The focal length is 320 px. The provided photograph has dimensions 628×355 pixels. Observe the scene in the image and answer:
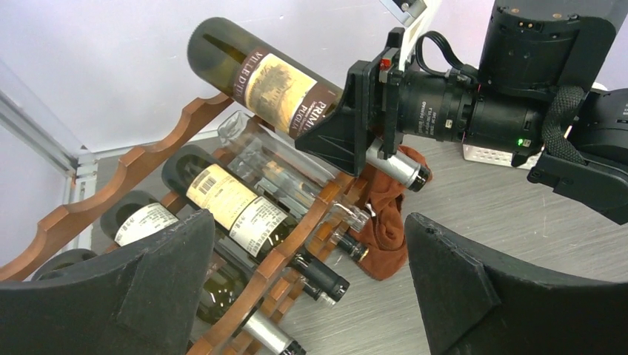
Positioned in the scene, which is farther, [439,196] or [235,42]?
[439,196]

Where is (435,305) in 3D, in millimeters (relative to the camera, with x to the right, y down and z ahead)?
(42, 44, 111)

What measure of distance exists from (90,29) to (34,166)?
30.0 cm

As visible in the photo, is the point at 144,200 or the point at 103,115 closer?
the point at 144,200

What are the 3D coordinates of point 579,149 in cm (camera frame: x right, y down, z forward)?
(18.1, -2.1, 21.6)

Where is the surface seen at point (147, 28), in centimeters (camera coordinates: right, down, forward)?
(-26.3, -23.9, 50.1)

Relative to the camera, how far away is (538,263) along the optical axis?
57.0cm

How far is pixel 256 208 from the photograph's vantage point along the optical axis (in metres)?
0.41

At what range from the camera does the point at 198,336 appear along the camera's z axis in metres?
0.36

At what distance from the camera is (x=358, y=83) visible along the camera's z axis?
0.779 feet

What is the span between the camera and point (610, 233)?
0.60 m

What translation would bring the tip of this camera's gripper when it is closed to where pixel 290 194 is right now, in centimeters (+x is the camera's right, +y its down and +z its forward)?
(-3.6, 0.6, 38.5)

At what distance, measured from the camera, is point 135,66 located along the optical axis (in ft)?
1.80

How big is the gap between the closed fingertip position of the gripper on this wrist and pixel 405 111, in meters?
0.16

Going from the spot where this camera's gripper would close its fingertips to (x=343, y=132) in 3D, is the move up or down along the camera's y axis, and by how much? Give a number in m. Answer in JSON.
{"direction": "up", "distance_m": 0.060}

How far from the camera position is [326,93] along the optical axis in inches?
12.48

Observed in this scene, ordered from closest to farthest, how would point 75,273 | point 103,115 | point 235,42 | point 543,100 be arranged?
point 75,273, point 543,100, point 235,42, point 103,115

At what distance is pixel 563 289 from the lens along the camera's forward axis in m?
0.05

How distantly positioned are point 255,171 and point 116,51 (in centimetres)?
29.9

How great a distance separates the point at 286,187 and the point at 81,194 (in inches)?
17.35

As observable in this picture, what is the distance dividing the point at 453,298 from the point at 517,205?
64.6 centimetres

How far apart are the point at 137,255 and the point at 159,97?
60.4 centimetres

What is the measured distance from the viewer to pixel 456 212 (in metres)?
0.62

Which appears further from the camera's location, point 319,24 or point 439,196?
point 439,196

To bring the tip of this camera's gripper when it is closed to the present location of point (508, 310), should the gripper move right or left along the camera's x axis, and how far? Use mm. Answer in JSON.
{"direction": "right", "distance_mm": 45}

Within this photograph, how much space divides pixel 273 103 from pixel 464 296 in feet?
0.90

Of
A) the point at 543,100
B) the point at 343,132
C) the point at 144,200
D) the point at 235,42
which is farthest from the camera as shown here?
the point at 144,200
